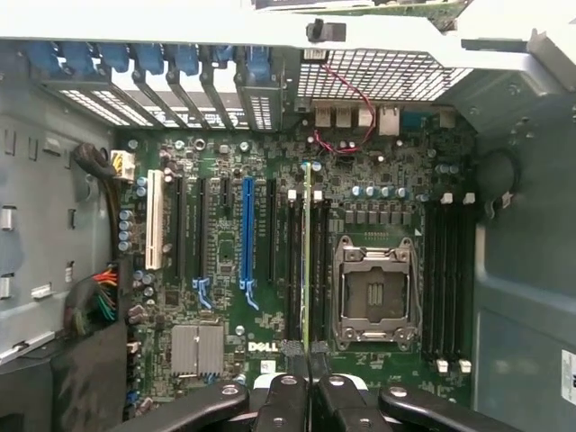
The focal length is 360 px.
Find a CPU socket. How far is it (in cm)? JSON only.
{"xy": [374, 305], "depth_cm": 31.8}
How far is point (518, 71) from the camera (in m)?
0.190
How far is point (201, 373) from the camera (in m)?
0.309
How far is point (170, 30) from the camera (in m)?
0.168
